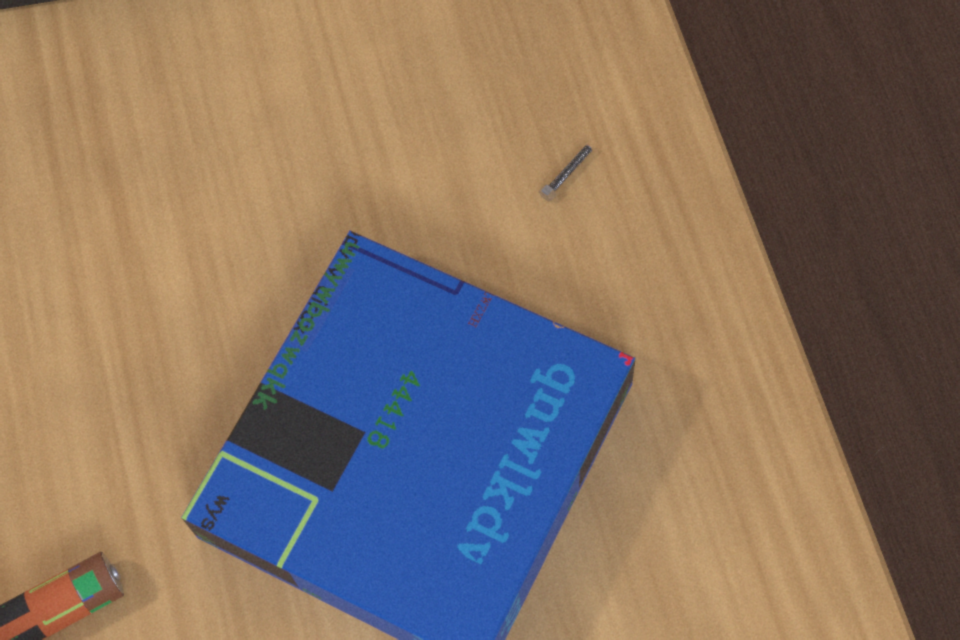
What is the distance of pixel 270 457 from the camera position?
0.45m

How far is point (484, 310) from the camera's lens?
18.17 inches

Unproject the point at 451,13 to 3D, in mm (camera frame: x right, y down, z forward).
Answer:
(-9, -101, 528)

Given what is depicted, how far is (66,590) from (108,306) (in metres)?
0.09

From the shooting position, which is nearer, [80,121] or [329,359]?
[329,359]

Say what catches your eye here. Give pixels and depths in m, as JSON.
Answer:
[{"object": "box", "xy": [412, 448], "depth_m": 0.446}]

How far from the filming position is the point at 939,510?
1.14m

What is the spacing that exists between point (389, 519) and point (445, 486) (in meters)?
0.02

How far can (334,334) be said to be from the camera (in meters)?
0.46

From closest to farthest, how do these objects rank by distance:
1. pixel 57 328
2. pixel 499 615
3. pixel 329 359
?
pixel 499 615 < pixel 329 359 < pixel 57 328

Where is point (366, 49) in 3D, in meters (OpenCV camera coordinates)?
(-0.037, -0.088, 0.524)

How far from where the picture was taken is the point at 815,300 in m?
1.21

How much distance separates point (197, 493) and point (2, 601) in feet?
0.23

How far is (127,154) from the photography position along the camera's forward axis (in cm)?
51.3

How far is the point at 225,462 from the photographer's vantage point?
0.45 m

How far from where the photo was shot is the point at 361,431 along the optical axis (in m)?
0.45

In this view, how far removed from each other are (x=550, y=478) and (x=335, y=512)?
60mm

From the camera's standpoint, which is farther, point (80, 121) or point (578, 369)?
point (80, 121)
